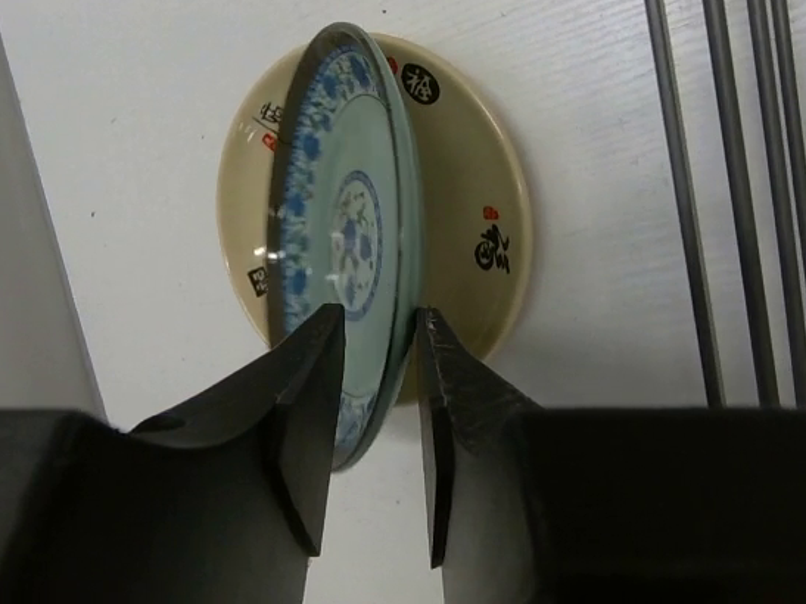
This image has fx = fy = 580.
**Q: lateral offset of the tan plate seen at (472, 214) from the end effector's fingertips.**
3.2 cm to the right, approximately.

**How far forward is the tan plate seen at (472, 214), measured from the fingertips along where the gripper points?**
I'd say 6.4 cm.

